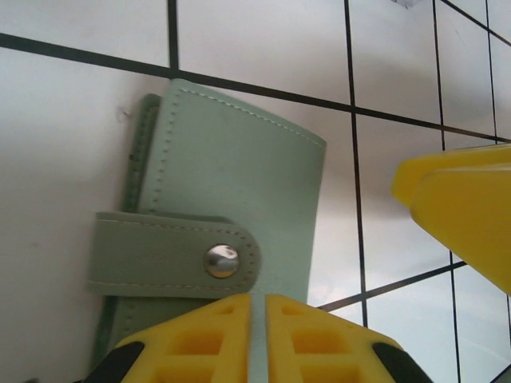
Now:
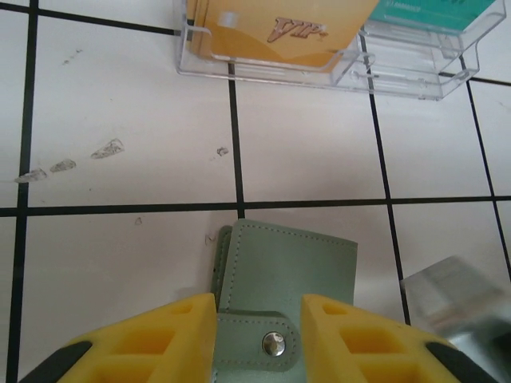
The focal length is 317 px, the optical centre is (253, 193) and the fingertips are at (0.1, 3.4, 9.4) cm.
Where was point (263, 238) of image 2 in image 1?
[210, 113]
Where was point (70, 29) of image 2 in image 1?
out of view
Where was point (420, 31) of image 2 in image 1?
out of view
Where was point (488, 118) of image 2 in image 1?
[446, 43]
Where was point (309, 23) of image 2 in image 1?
out of view
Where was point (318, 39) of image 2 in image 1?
out of view
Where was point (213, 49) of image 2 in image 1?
out of view
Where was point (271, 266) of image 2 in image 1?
[220, 155]
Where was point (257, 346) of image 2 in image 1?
[197, 263]
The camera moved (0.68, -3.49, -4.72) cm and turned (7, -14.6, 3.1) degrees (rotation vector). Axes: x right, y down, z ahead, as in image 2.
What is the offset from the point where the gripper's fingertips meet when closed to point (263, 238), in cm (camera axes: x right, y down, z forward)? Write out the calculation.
In image 1: (210, 113)
Lens distortion: small
Without the rotation = (210, 113) rotated by (-7, 14.6, -3.1) degrees = (288, 154)
Parallax in y = 154 − 238 = -84 px
Pixels from centre = 154 − 193 = -39 px
Depth = (focal length × move down − pixels from centre × move ahead) ÷ parallax = (317 × (-3.49) − (-39) × (-4.72)) ÷ (-84) = (-1106.33 − 184.08) ÷ (-84) = -1290.41 ÷ (-84) = 15.4 cm
Right of the camera = (x − centre x) × depth ÷ focal length = (263 − 253) × 15.4 ÷ 317 = 0.5 cm
Down from the camera = (y − centre y) × depth ÷ focal length = (238 − 193) × 15.4 ÷ 317 = 2.2 cm
From the fingertips = (right, down, depth) − fingertips = (0.5, 2.2, 15.4) − (0.1, 3.4, 9.4) = (0.4, -1.2, 6.0) cm
Between the fingers? no
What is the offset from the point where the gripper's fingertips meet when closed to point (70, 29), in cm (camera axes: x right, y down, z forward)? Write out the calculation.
In image 1: out of view, so can't triangulate
Depth ≈ 15.9 cm
Right of the camera = (x − centre x) × depth ÷ focal length = (70 − 253) × 15.9 ÷ 317 = -9.2 cm
Down from the camera = (y − centre y) × depth ÷ focal length = (29 − 193) × 15.9 ÷ 317 = -8.2 cm
From the fingertips = (right, down, depth) − fingertips = (-9.2, -8.2, 15.9) − (0.1, 3.4, 9.4) = (-9.3, -11.6, 6.5) cm
Between the fingers? no
